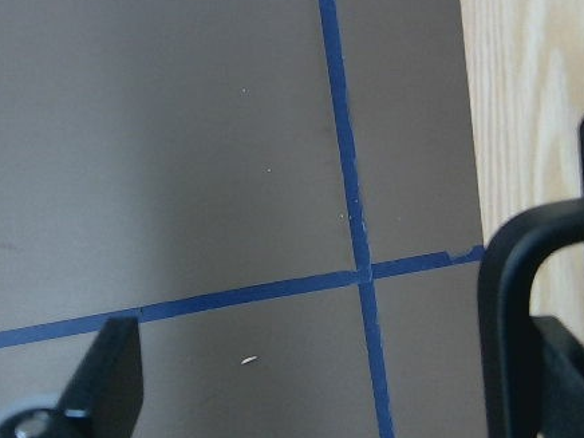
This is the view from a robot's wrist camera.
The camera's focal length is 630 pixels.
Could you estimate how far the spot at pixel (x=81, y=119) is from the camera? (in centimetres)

35.8

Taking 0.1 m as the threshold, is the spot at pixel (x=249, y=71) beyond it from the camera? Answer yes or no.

Yes.

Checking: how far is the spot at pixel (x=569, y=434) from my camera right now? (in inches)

4.8

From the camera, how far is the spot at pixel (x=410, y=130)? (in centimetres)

37.8

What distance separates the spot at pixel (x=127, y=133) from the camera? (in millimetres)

362

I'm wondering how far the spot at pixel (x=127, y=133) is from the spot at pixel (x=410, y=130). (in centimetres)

16.8

